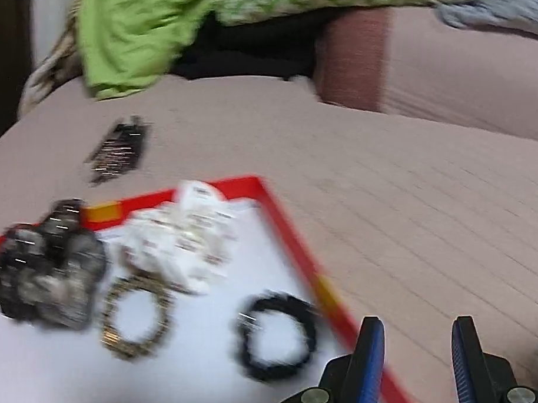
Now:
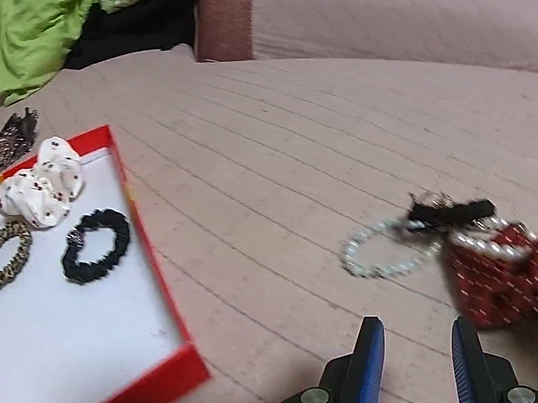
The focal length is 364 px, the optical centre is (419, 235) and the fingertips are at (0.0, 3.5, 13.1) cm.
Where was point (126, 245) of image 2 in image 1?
[315, 339]
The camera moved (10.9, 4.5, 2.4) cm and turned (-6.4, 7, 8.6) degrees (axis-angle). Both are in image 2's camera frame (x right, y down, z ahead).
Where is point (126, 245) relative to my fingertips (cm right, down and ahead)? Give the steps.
Match in image 1: (315, 339)
Lens distortion: too large to triangulate
Depth ≈ 16.5 cm
Right of the camera ≈ -17.5 cm
Down from the camera ≈ 0.6 cm
From the fingertips = (right, down, depth) - fingertips = (-17.5, 0.6, 16.5) - (0.0, 3.5, 13.1) = (-17.5, -2.9, 3.4) cm
Would the fingertips close on that exact spot? no
